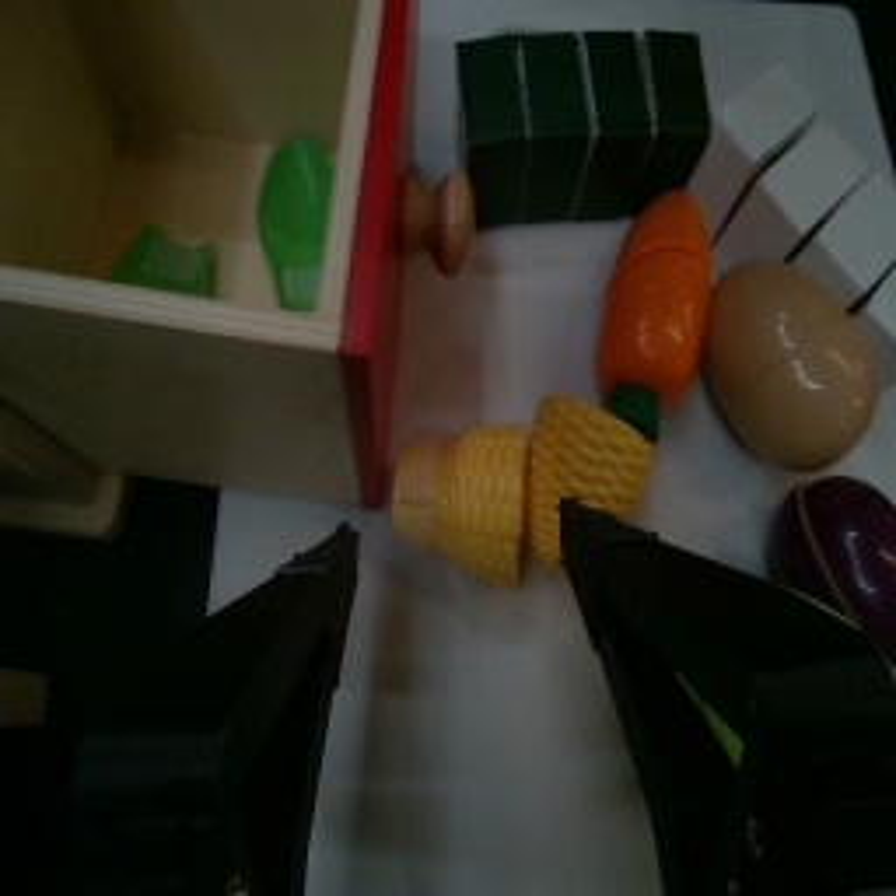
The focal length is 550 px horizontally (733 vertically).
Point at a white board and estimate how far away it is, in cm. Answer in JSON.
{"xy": [530, 736], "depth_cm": 16.7}
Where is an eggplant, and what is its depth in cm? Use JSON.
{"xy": [845, 547], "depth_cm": 15.3}
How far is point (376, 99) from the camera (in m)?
0.12
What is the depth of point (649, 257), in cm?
17.7
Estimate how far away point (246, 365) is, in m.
0.11
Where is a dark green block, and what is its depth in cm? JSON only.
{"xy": [579, 99], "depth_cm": 18.4}
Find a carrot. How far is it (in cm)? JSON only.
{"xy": [656, 288], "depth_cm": 17.2}
